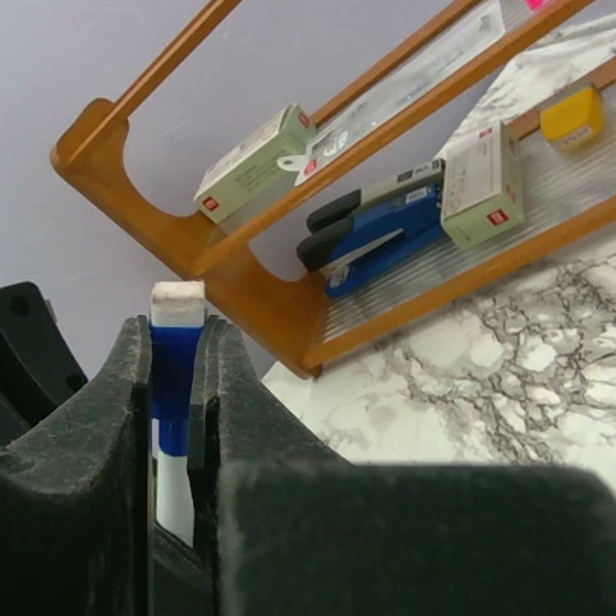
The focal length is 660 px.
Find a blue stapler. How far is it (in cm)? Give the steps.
Position in the image: (377, 224)
Edges: (307, 267), (441, 186)
Apparent span = √((441 − 307)² + (267 − 186)²) = 157 px
Physical span ≈ 14.5 cm
Distance from the camera = focal length × physical span / apparent span = 660 × 14.5 / 157 = 61.0 cm
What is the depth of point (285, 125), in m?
0.534
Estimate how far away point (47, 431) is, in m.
0.086
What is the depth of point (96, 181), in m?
0.545
